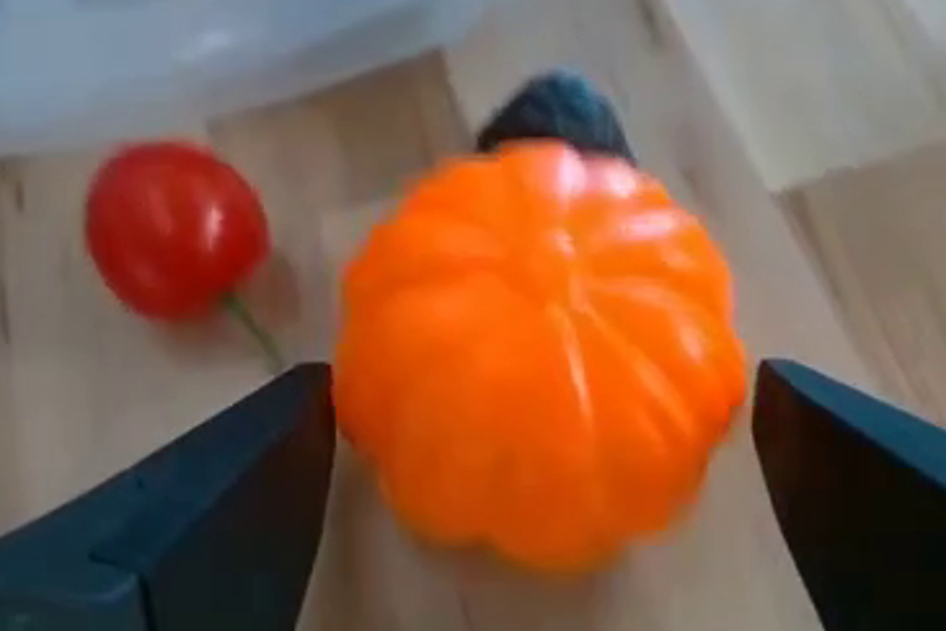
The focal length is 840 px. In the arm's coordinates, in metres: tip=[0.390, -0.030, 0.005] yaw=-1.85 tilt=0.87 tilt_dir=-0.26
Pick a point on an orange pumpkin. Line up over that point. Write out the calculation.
Orange pumpkin: at (538, 355)
Where the gripper would land: (556, 394)
Error right in the picture ≈ -0.003 m
Error up in the picture ≈ -0.003 m
Picture right, in the arm's axes = (cos(yaw), sin(yaw)) = (cos(-1.85), sin(-1.85)) = (-0.276, -0.961)
Picture up, in the arm's axes = (-sin(yaw), cos(yaw)) = (0.961, -0.276)
Move = error right × picture right + error up × picture up = -0.003 × (-0.276, -0.961) + (-0.003) × (0.961, -0.276) = (-0.002, 0.004) m
Target = tip + move = (0.390, -0.030) + (-0.002, 0.004) = (0.388, -0.026) m
Length of the move = √((-0.002)² + 0.004²) = 0.004 m
Lined up before the move (within 0.02 m)? 0.004 < 0.02, so yes
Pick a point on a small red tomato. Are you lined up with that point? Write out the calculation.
Small red tomato: at (179, 226)
Where the gripper would land: (556, 394)
Error right in the picture ≈ -0.052 m
Error up in the picture ≈ 0.024 m
Picture right, in the arm's axes = (cos(yaw), sin(yaw)) = (cos(-1.85), sin(-1.85)) = (-0.276, -0.961)
Picture up, in the arm's axes = (-sin(yaw), cos(yaw)) = (0.961, -0.276)
Move = error right × picture right + error up × picture up = -0.052 × (-0.276, -0.961) + 0.024 × (0.961, -0.276) = (0.037, 0.043) m
Target = tip + move = (0.390, -0.030) + (0.037, 0.043) = (0.427, 0.013) m
Length of the move = √(0.037² + 0.043²) = 0.057 m
Lined up (within 0.02 m)? 0.057 ≥ 0.02, so no
